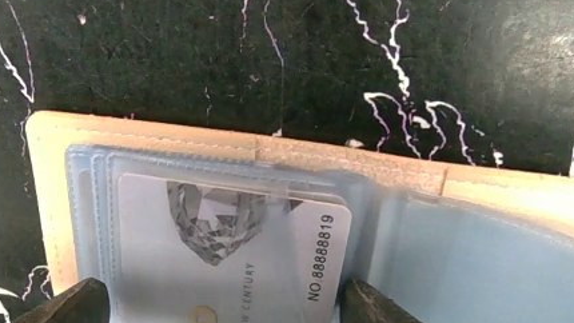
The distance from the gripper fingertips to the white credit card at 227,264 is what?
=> Something like 0.009 m.
